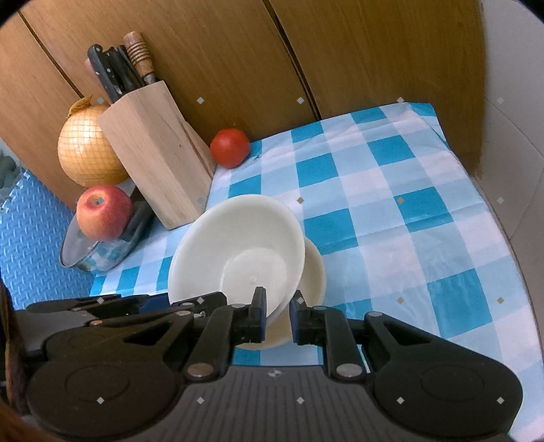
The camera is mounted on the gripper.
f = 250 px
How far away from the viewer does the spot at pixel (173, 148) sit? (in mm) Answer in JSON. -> {"answer_mm": 334}
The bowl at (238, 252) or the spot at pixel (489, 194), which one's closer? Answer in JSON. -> {"answer": "bowl at (238, 252)"}
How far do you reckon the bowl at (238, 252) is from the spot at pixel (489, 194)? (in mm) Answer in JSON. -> {"answer_mm": 636}
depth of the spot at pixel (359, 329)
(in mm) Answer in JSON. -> {"answer_mm": 86}
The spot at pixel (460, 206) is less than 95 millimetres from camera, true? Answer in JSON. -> {"answer": false}
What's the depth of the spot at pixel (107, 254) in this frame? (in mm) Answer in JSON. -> {"answer_mm": 357}
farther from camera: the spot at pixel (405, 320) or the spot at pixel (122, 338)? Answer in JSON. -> {"answer": "spot at pixel (405, 320)"}
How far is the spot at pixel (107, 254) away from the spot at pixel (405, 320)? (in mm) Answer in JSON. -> {"answer_mm": 429}
